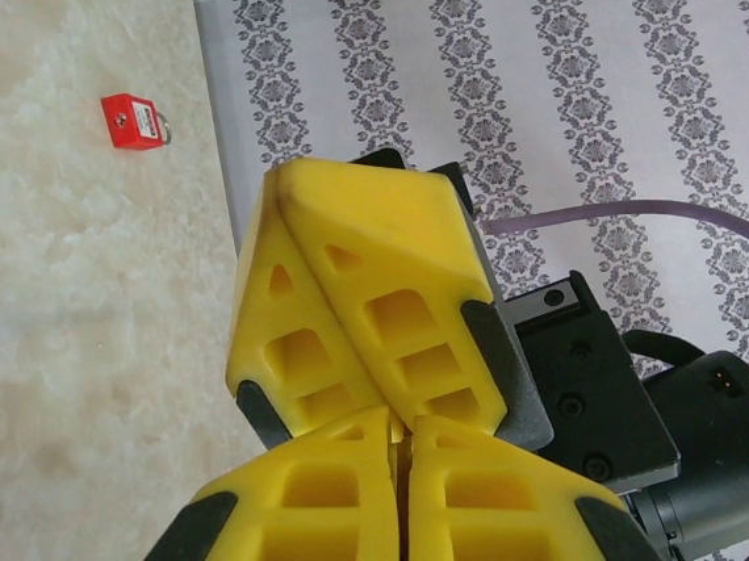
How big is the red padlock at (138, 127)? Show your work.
True size ≈ 4.2 cm
Opposite edges: (130, 95), (143, 148)
Size in pixels = √((143 - 130)² + (148 - 95)²) = 55 px
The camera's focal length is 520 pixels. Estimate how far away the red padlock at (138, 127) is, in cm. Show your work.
Distance = focal length × true size / size in pixels = 520 × 4.2 / 55 = 39.7 cm
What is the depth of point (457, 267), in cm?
8.8
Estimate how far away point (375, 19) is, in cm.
71.0
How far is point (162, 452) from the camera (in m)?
0.371
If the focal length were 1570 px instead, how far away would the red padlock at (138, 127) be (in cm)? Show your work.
Distance = focal length × true size / size in pixels = 1570 × 4.2 / 55 = 119.9 cm
